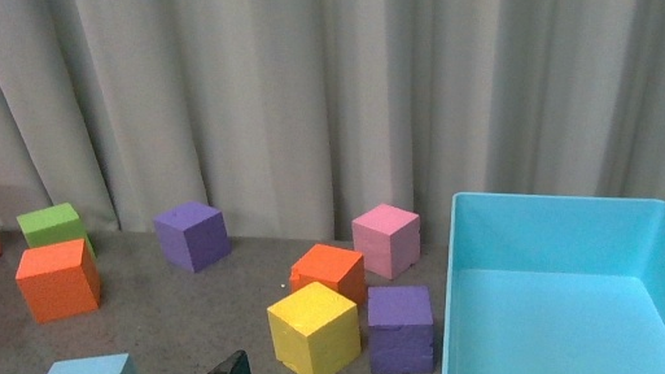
Only counting the approach direction, the yellow block is forward of the fingertip plane by 27.3 centimeters.
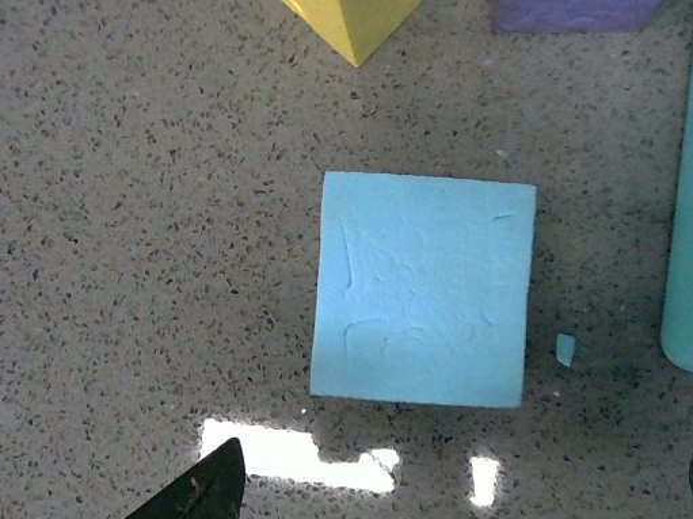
Only counting the approach direction, the smooth blue block at (426, 256) is forward of the fingertip plane by 5.9 centimeters.
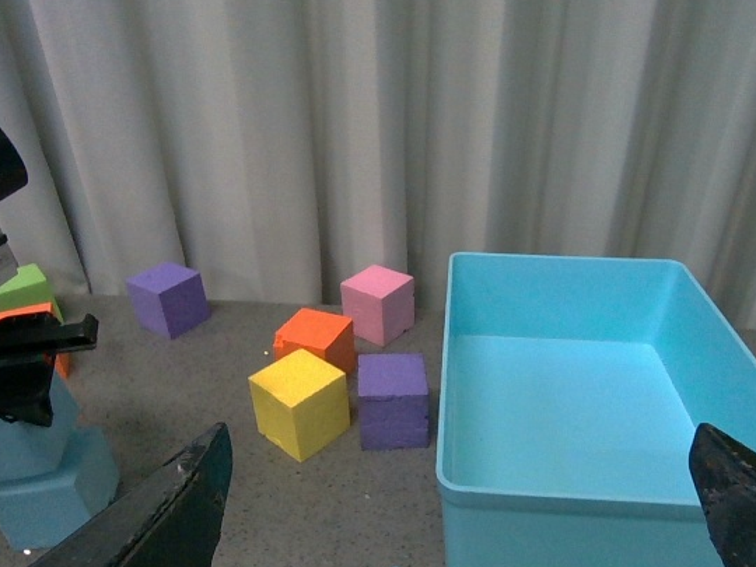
Only counting the approach direction, the yellow block at (298, 394) is forward of the fingertip plane by 28.2 centimeters.
